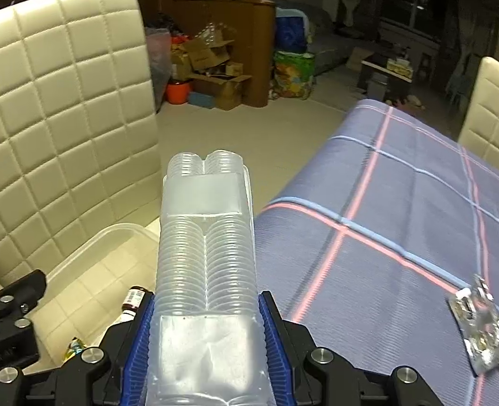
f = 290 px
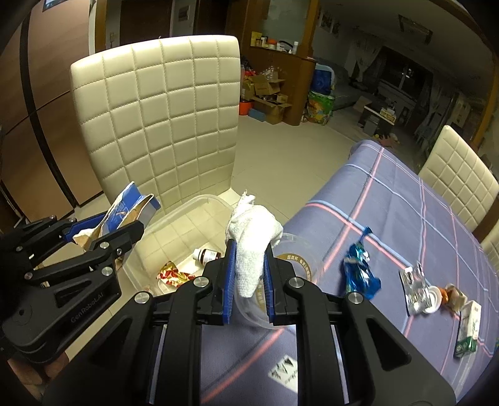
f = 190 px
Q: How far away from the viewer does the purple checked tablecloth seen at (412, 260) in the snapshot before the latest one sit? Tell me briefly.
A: Maybe 21.5cm.
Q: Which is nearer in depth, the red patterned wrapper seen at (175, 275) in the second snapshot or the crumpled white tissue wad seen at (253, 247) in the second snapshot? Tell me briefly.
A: The crumpled white tissue wad is nearer the lens.
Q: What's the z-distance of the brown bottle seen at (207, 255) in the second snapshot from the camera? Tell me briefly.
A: That's 46.4cm.
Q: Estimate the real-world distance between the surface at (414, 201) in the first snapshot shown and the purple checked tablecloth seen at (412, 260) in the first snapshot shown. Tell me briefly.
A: roughly 9.0cm
